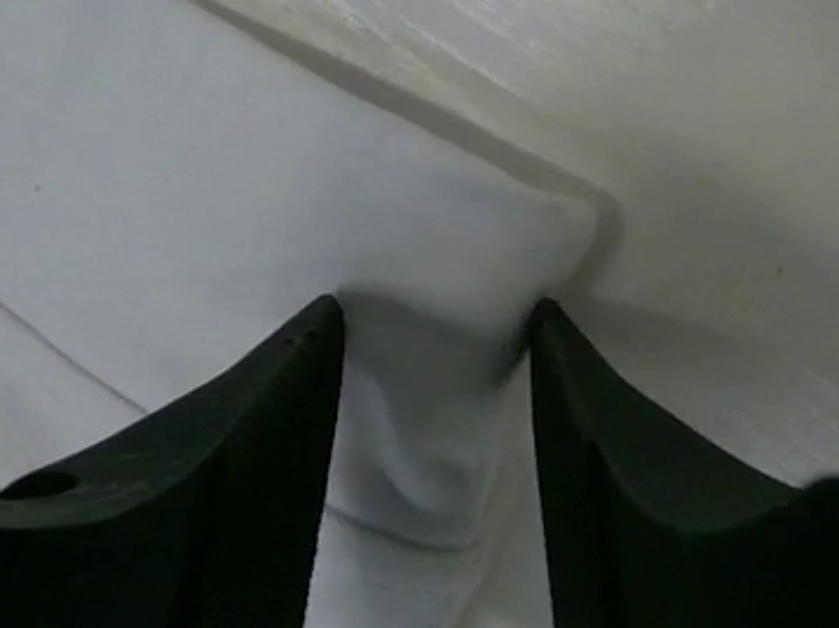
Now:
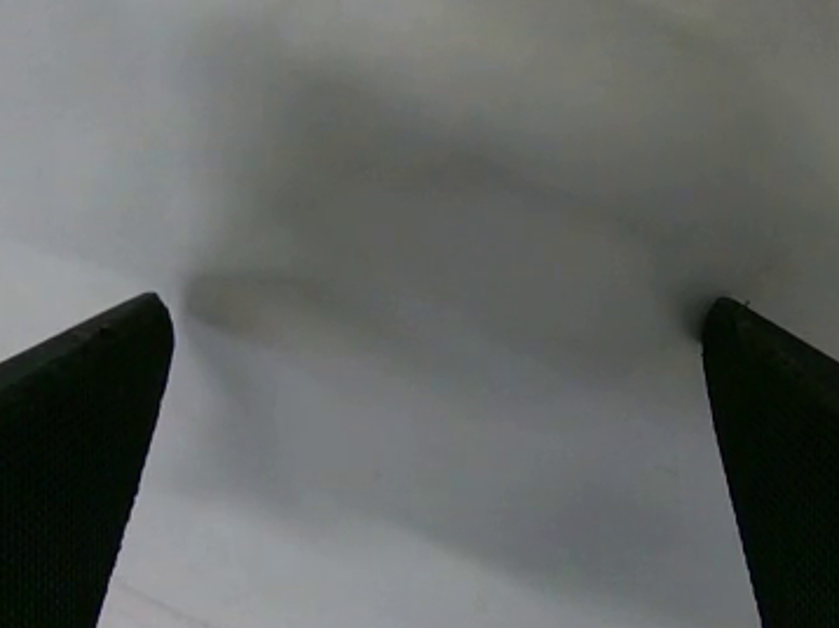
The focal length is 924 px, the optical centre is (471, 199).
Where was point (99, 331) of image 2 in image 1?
on the gripper
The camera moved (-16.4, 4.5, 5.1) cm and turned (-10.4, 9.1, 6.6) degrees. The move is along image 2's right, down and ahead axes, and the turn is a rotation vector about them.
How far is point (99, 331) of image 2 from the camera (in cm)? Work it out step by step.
Match in image 1: it moves with the camera, so can't triangulate
Estimated depth ≈ 12.4 cm
